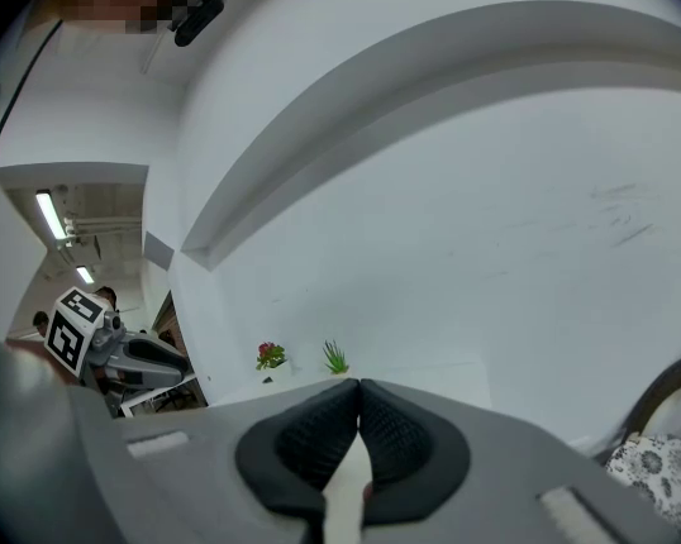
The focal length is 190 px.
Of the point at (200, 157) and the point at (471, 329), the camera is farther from the point at (200, 157).
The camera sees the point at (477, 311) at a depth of 14.0 inches.
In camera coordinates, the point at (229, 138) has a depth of 21.9 inches.
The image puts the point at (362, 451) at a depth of 9.2 inches.
